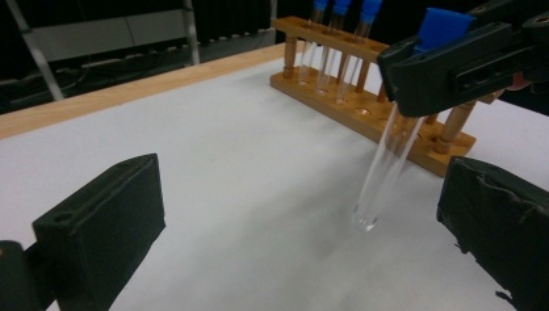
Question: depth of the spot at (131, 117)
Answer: About 31.9 cm.

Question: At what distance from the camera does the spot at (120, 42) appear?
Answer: Maybe 151.7 cm.

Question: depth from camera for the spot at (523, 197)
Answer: The camera is 6.2 cm from the spot at (523, 197).

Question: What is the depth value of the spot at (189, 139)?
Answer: Looks like 29.1 cm.

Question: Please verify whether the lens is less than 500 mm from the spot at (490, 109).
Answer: yes

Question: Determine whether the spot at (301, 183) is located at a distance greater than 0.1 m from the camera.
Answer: yes

